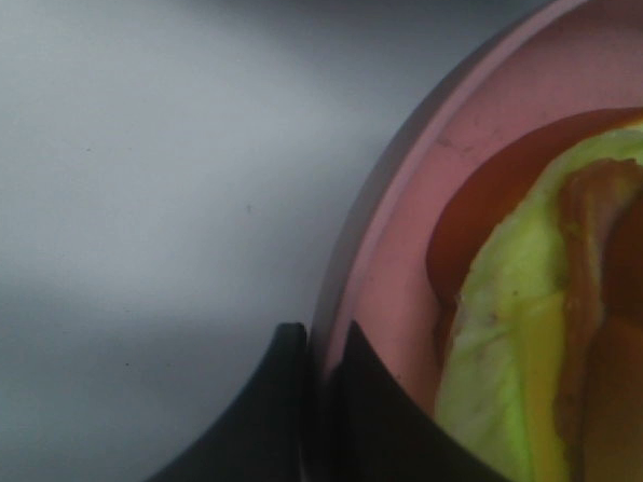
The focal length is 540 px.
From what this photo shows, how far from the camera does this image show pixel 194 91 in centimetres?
22.4

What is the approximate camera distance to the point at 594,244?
0.12 meters

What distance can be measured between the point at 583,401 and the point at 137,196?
172mm

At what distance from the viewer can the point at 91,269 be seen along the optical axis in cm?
21.2

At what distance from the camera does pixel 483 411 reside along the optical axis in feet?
0.40

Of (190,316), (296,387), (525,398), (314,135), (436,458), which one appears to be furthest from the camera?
(314,135)

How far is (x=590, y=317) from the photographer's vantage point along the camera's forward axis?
117 millimetres

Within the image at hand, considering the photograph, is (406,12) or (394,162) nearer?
(394,162)

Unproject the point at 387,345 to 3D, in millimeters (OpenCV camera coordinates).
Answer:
(16, 25, 130)

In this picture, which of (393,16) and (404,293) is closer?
(404,293)

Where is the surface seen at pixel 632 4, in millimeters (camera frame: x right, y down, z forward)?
(72, -55, 125)

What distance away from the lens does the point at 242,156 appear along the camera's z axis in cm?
23.8

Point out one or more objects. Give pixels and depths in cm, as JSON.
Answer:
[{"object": "sandwich", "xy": [529, 339], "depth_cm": 11.9}]

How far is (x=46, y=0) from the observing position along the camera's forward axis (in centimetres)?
19.3

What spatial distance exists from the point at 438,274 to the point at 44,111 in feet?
0.52

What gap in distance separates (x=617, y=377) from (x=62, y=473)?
20.4 cm

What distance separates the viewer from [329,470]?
0.10 m

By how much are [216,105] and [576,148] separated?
0.502 feet
